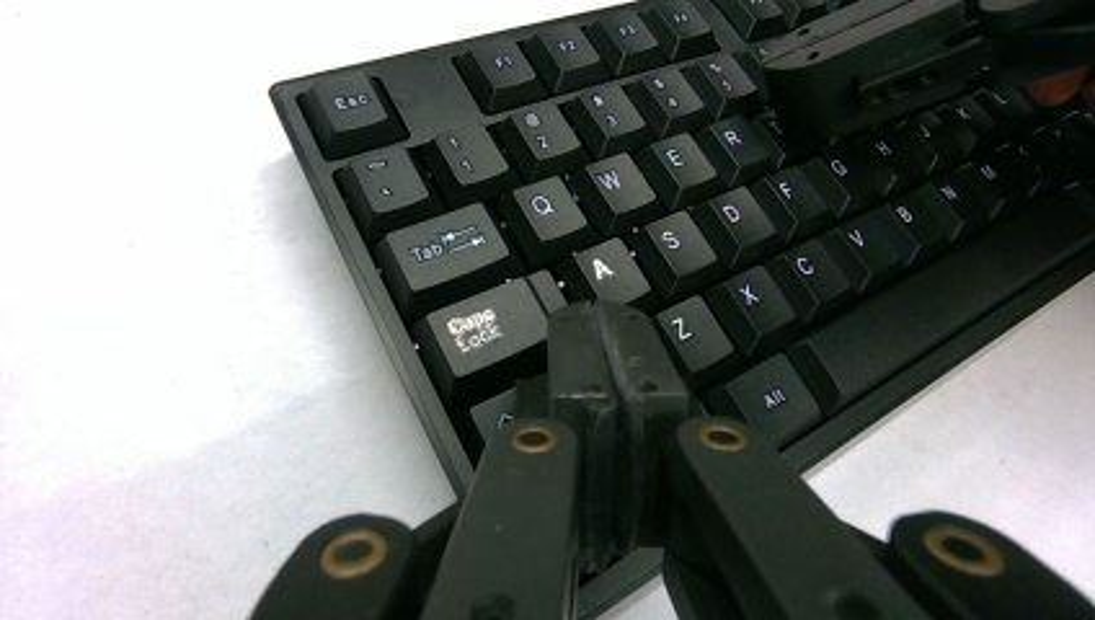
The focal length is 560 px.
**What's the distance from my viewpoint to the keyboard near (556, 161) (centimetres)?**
approx. 12.9 cm

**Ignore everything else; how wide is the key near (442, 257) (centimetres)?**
approx. 2.4 cm

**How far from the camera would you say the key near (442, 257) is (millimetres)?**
approx. 112 mm

